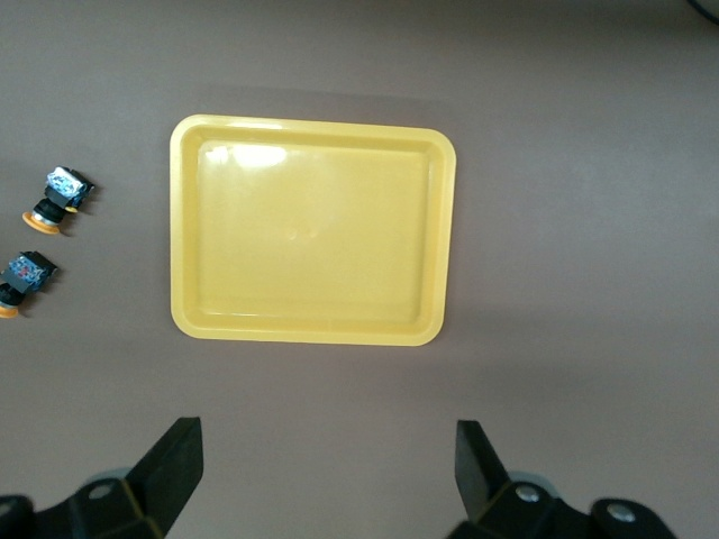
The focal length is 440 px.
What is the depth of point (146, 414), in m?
0.57
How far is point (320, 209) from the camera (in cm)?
54.2
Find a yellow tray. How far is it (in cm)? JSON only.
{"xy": [310, 227], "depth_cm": 54.4}
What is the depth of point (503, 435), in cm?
59.3
